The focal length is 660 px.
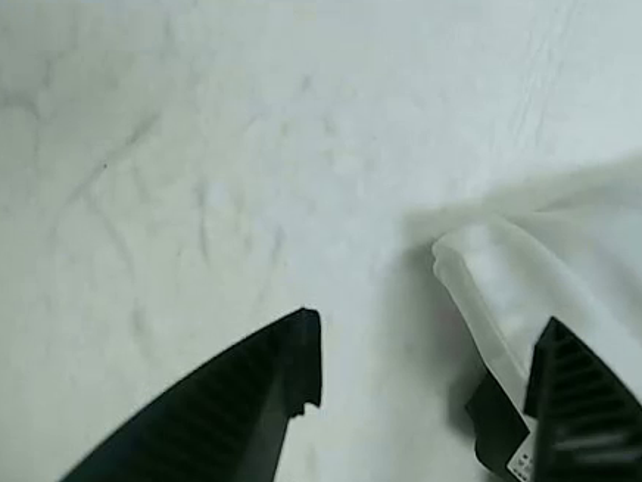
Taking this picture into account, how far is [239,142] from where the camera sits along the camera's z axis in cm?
30.6

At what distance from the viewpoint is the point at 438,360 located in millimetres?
305

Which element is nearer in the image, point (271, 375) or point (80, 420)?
point (271, 375)

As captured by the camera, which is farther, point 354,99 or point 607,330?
point 354,99

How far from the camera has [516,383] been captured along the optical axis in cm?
24.8

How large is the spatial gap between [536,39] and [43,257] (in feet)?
0.82

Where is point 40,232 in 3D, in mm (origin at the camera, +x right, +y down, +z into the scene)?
(-122, -4, 296)

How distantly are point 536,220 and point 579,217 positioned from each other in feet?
0.06

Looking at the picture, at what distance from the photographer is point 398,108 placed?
0.31 meters

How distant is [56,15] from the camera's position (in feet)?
1.00

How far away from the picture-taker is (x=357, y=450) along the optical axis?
0.30 meters

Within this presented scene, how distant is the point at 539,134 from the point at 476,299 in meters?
0.10

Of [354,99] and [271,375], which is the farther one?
[354,99]

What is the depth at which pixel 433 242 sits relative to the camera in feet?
1.02

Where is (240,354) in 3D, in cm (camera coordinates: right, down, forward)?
(-1.4, 2.0, 11.8)

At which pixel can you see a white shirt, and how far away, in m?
[635,297], 0.246 m

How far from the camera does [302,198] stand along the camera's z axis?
1.004 feet
